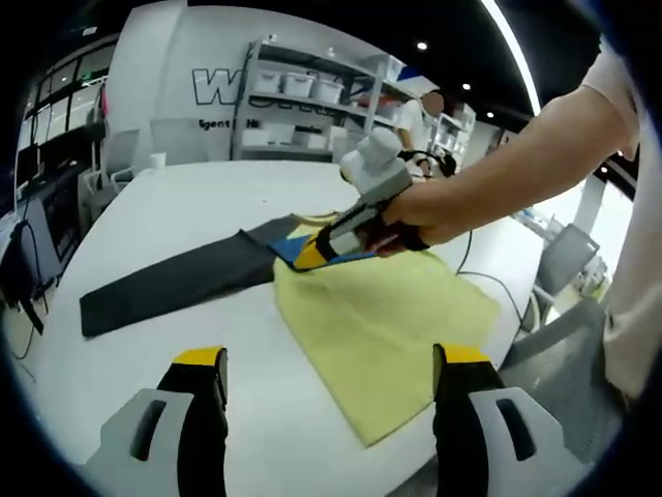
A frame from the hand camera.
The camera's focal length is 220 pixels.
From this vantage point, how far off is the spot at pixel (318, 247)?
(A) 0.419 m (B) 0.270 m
(B)
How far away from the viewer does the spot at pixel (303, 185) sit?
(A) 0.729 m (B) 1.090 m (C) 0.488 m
(A)
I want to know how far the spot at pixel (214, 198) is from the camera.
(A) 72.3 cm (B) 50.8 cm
(B)
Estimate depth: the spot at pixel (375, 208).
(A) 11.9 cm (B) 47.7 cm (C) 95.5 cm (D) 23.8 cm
(D)
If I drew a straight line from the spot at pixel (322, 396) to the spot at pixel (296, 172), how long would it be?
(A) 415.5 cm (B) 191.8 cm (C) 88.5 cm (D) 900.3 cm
(C)
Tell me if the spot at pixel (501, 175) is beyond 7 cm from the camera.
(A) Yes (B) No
(A)
